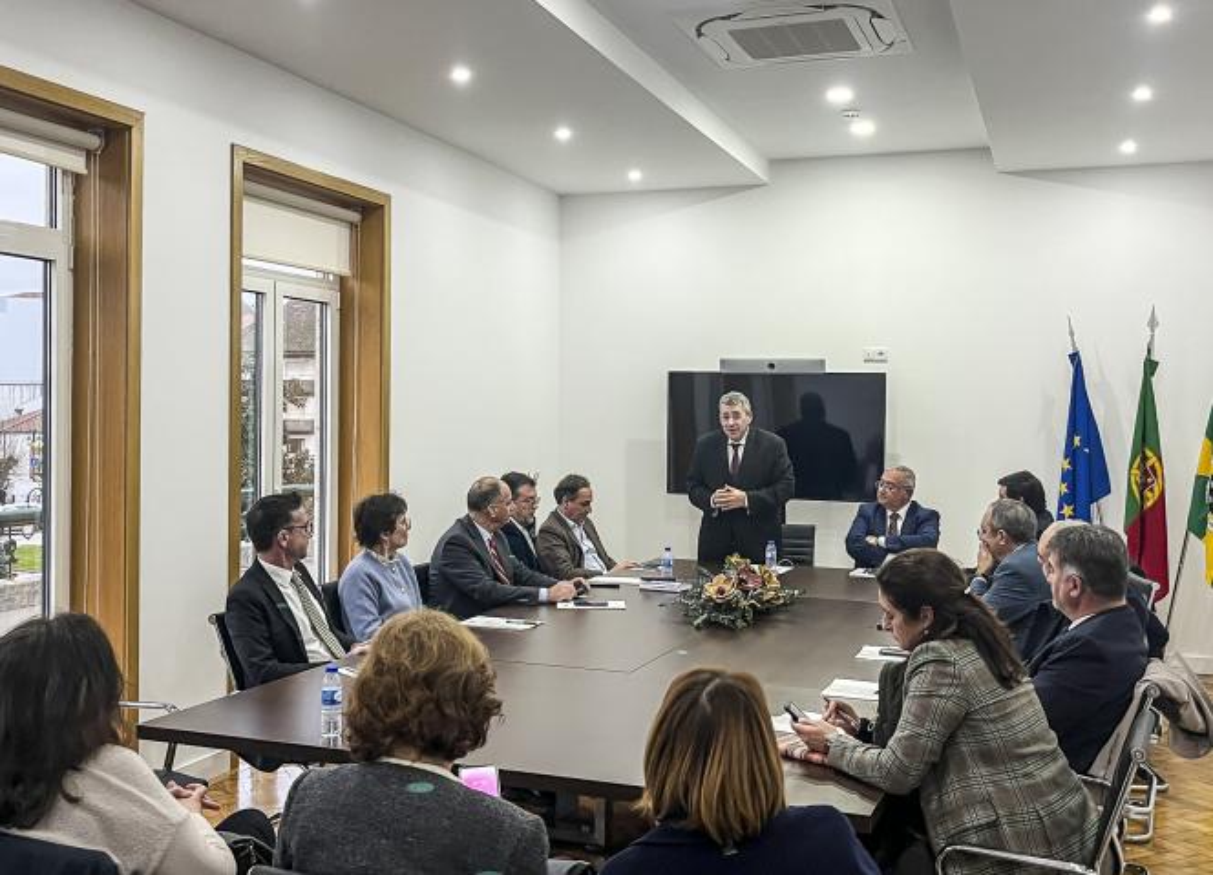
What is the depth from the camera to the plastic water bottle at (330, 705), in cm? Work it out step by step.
Opposite edges: (331, 663), (331, 747)
Physical size across the line of sight: about 22.2 cm
Size in the image = 747 - 663 = 84 px
Focal length: about 1210 px
Depth = focal length * physical size / size in the image = 1210 * 22.2 / 84 = 319.8 cm
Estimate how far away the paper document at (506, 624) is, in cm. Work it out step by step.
Opposite edges: (463, 621), (537, 626)
Physical size across the line of sight: about 30.1 cm
Size in the image = sqrt((537 - 463)^2 + (626 - 621)^2) = 74 px
Depth = focal length * physical size / size in the image = 1210 * 30.1 / 74 = 492.2 cm
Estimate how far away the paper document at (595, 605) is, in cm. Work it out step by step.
Opposite edges: (556, 604), (626, 604)
Physical size across the line of sight: about 31.5 cm
Size in the image = 626 - 556 = 70 px
Depth = focal length * physical size / size in the image = 1210 * 31.5 / 70 = 544.5 cm
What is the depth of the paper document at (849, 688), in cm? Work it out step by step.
Opposite edges: (820, 692), (878, 695)
Physical size across the line of sight: about 17.4 cm
Size in the image = sqrt((878 - 820)^2 + (695 - 692)^2) = 58 px
Depth = focal length * physical size / size in the image = 1210 * 17.4 / 58 = 363.0 cm
